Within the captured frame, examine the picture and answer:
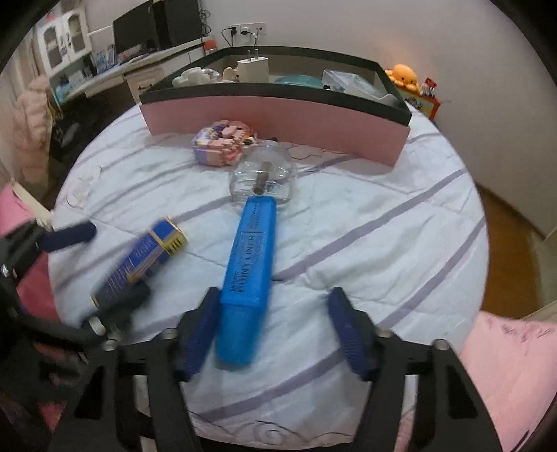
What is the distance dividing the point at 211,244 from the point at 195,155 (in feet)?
0.287

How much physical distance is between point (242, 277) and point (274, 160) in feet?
0.315

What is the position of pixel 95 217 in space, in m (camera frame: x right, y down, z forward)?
(-0.164, -0.019, 0.146)

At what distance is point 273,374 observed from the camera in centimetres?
9.2

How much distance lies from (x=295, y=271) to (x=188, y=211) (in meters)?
0.086

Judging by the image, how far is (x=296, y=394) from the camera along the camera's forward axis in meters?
0.087

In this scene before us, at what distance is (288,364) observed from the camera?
95mm

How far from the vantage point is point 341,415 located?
7.9 cm

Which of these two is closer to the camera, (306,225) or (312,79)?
(306,225)

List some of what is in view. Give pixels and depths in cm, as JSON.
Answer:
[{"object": "blue highlighter", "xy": [249, 275], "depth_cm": 10.5}]

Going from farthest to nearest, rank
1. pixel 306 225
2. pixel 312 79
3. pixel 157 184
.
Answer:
pixel 312 79 > pixel 157 184 > pixel 306 225

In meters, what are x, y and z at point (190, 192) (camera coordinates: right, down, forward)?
(-0.065, -0.036, 0.156)

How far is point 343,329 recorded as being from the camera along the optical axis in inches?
3.51

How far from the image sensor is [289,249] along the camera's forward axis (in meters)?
0.130

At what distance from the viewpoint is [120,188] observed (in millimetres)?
162

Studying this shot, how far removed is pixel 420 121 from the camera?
231mm

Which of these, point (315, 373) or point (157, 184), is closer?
point (315, 373)

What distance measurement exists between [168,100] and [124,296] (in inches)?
7.54
